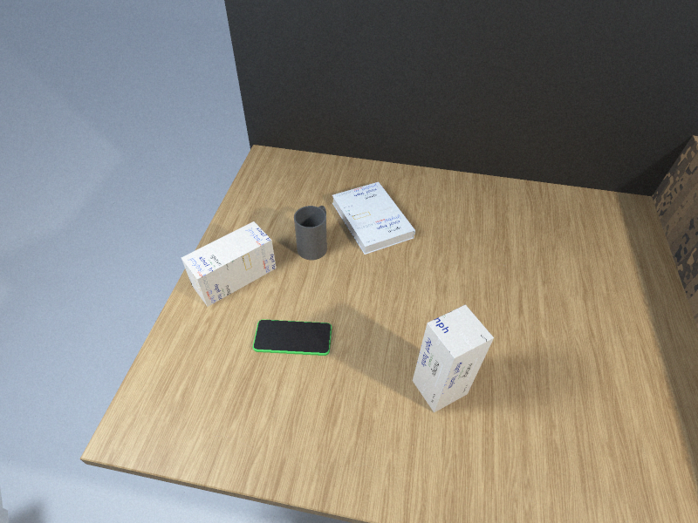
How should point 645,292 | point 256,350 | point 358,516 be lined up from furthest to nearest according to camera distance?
1. point 645,292
2. point 256,350
3. point 358,516

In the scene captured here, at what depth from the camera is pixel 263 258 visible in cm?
97.3

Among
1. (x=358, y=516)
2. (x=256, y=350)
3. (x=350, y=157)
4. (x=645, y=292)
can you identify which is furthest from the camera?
(x=350, y=157)

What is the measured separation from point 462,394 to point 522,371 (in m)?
0.132

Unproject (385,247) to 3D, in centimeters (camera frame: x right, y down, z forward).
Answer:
(8.3, -3.3, 106.6)

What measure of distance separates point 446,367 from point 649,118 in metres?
0.791

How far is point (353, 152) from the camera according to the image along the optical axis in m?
1.271

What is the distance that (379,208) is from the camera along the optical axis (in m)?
1.112

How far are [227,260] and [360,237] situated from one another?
30.1cm

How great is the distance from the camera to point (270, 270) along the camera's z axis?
3.326ft

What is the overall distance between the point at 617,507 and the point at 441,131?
85.6 centimetres

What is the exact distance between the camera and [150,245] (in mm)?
2025

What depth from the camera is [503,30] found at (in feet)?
3.173

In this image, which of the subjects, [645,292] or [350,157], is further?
[350,157]

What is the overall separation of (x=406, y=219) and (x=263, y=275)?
1.158 feet

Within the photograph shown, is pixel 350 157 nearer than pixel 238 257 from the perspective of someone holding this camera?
No

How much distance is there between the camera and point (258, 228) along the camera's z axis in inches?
38.25

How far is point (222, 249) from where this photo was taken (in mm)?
932

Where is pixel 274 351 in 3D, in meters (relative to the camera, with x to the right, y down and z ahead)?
(-0.140, 0.170, 0.880)

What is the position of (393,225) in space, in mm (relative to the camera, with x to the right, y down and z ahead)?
(103, -83, 1076)

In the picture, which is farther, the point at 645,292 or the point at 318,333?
the point at 645,292

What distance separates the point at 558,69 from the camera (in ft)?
3.296

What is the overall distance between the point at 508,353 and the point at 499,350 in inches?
0.65
